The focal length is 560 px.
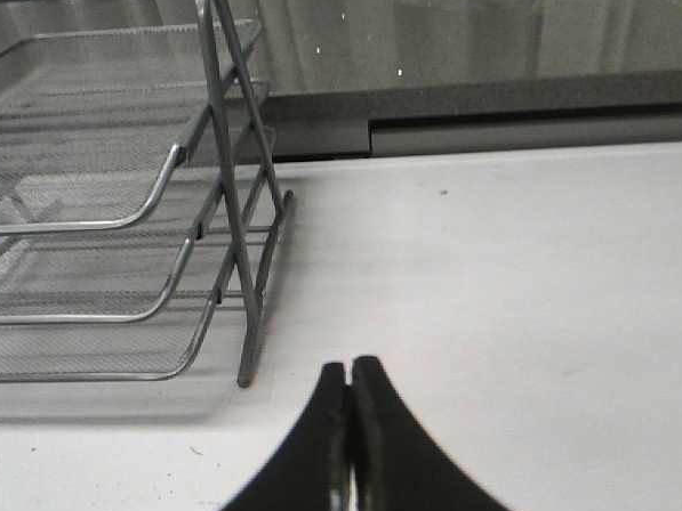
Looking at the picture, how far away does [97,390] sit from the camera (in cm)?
44.5

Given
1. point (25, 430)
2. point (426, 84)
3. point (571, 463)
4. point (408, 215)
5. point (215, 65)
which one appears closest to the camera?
point (571, 463)

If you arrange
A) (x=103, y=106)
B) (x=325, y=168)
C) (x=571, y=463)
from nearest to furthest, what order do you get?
(x=571, y=463), (x=103, y=106), (x=325, y=168)

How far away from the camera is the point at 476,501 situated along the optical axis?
6.7 cm

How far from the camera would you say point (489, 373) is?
42.1cm

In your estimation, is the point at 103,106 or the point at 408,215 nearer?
the point at 103,106

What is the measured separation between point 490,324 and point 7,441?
0.377m

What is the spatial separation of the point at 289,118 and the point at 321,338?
31.6 centimetres

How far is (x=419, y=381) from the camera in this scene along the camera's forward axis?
422 millimetres

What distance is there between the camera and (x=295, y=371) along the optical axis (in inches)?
17.39

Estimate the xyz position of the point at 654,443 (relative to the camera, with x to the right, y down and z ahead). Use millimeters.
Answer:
(202, 121, 365)

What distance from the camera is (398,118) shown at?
663mm

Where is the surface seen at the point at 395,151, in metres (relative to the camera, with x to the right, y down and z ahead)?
(0.068, -0.130, 0.697)

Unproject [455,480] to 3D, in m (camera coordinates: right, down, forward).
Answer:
(0.014, 0.028, 0.071)

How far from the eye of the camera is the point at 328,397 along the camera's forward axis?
0.095 metres

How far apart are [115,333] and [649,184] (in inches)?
21.67

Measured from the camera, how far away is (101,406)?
432 millimetres

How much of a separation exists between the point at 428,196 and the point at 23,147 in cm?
39.1

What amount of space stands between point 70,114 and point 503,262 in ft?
1.372

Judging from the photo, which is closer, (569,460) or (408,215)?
(569,460)

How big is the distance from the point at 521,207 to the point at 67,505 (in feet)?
1.563

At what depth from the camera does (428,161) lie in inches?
26.91

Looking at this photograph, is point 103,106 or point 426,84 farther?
point 426,84
